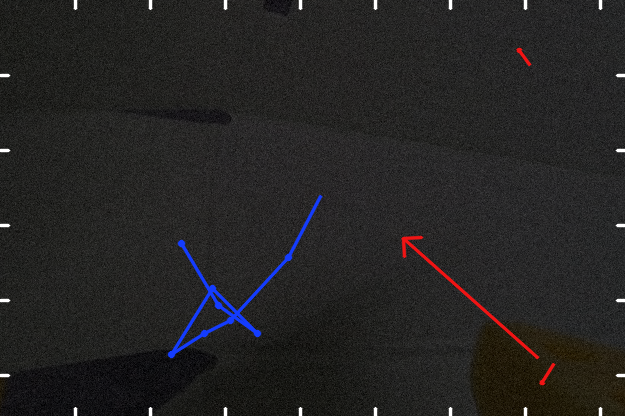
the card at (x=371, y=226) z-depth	111 mm
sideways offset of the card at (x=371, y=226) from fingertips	Right: 26 mm
